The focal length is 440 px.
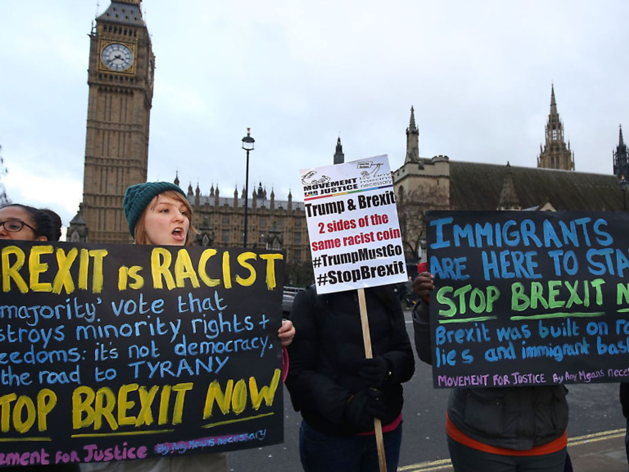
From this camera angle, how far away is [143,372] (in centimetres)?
236

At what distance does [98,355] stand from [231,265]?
33.4 inches

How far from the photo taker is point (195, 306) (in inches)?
97.8

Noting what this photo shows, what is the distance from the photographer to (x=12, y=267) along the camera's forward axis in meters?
2.29

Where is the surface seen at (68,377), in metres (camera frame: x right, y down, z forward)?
(-1.29, 0.74, 2.28)

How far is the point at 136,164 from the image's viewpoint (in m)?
62.8

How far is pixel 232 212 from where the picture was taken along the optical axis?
256ft

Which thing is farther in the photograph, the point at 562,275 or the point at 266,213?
the point at 266,213

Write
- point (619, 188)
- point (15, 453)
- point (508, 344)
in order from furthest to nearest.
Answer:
point (619, 188)
point (508, 344)
point (15, 453)

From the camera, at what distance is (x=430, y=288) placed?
8.94 feet

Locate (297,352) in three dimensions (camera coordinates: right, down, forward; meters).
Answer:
(-0.11, 0.73, 2.72)

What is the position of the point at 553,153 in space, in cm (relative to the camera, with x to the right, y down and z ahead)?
(3842, -1332, 7025)

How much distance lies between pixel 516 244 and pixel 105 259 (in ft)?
8.42

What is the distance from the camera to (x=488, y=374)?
2.69 meters

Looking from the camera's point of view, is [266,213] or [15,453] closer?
[15,453]

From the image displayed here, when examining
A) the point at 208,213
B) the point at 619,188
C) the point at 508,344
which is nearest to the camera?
the point at 508,344

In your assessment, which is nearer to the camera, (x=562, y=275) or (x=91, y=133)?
(x=562, y=275)

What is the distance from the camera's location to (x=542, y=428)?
8.68 feet

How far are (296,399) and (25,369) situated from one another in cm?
149

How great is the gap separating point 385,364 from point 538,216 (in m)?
1.48

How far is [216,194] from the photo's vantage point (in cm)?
7901

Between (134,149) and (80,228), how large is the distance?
106 feet

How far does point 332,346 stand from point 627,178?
2520 inches
